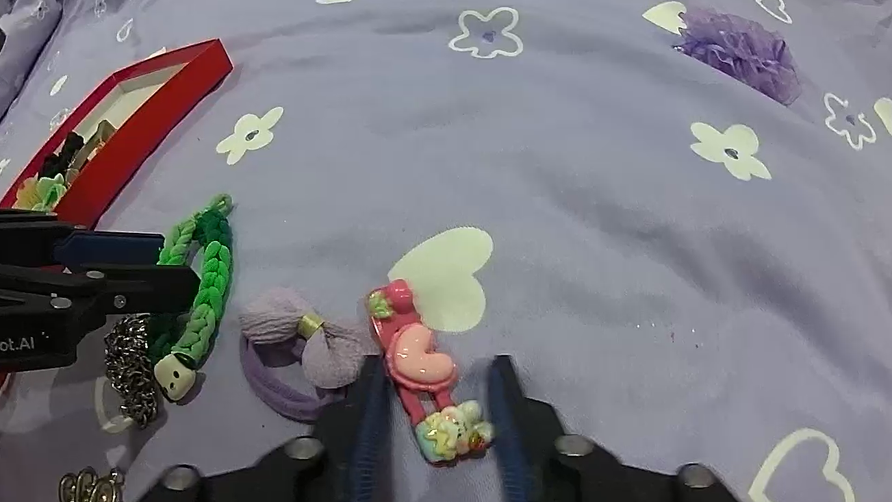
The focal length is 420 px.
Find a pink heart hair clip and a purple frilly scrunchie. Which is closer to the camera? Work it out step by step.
Pink heart hair clip: pixel (456, 431), depth: about 10.7 cm
Purple frilly scrunchie: pixel (734, 44), depth: about 16.1 cm
Depths: 10.7 < 16.1
Answer: pink heart hair clip
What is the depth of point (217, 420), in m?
0.124
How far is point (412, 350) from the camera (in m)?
0.121
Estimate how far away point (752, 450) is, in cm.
8.7
